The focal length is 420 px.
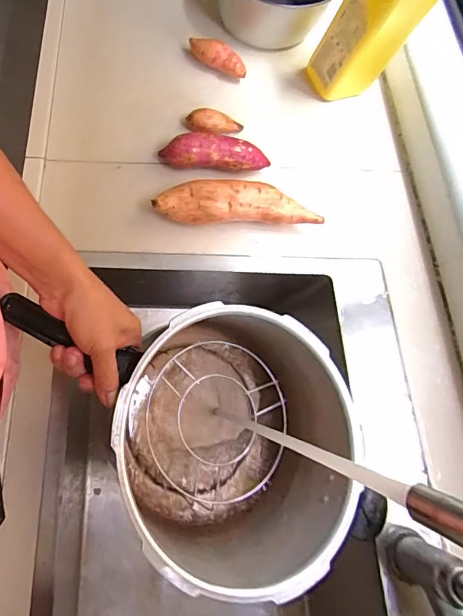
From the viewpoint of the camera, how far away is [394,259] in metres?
0.665

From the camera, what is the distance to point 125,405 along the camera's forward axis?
421mm

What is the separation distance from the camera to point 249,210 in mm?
577

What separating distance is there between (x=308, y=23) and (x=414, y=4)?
147mm

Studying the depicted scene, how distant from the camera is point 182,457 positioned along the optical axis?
0.594m

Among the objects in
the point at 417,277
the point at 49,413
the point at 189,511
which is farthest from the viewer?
the point at 417,277

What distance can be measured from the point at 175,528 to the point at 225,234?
36.5cm

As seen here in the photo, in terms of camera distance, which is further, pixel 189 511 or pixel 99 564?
pixel 99 564

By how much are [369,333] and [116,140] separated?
1.496 feet

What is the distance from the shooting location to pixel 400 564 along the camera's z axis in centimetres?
57.7

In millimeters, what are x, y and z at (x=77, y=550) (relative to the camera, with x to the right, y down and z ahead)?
(-231, 326, 650)

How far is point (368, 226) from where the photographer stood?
672mm

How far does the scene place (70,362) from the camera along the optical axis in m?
0.389

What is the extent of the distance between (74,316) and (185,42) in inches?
21.83

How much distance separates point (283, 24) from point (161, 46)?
0.694 ft

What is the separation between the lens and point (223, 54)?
62.2cm

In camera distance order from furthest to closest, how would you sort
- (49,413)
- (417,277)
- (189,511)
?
(417,277) → (189,511) → (49,413)

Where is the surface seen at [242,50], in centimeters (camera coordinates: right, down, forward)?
(1.7, -45.7, 67.6)

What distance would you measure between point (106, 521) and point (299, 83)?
2.525 ft

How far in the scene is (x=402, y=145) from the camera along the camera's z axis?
71.6cm

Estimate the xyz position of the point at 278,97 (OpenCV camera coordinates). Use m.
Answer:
(0.074, -0.364, 0.686)

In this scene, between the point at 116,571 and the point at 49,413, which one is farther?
the point at 116,571
